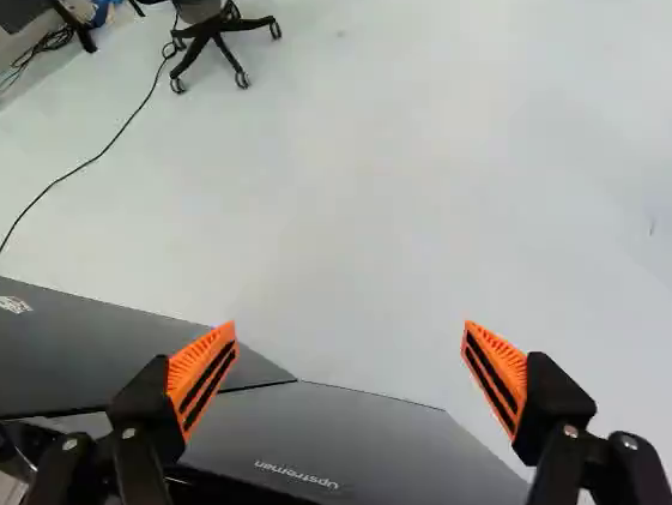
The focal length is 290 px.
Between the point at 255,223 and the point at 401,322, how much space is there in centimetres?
71.1

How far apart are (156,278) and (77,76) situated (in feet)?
5.537

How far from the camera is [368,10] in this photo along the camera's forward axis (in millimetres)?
1572

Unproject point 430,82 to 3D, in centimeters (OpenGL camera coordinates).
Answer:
(43.1, 76.8, -131.0)

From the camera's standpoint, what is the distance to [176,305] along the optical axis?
114.6 centimetres

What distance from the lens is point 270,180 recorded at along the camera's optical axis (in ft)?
4.218

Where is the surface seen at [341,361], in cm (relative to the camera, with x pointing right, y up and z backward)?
(2.2, -36.5, -93.9)

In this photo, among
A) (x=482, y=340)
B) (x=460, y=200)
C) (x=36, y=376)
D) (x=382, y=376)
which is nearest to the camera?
(x=482, y=340)

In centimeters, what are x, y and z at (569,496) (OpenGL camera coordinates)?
(7.0, -7.3, -7.7)

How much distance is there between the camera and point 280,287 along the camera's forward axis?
1.086 meters

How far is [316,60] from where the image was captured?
1.508m

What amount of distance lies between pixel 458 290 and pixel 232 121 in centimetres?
130.8

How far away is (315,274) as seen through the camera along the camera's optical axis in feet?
3.536

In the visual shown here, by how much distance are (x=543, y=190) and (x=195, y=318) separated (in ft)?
4.523

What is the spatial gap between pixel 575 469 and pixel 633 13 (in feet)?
6.844

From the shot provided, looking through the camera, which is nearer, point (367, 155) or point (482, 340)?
point (482, 340)

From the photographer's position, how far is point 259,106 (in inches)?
57.77

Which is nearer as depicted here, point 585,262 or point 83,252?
point 585,262

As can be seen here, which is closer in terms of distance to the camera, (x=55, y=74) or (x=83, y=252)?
(x=83, y=252)

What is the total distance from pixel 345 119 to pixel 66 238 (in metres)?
1.434

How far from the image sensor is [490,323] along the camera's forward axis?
2.912 ft

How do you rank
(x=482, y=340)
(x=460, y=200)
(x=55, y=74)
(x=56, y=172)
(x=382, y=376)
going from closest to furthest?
(x=482, y=340)
(x=382, y=376)
(x=460, y=200)
(x=56, y=172)
(x=55, y=74)

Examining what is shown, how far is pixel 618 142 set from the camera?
3.364 feet
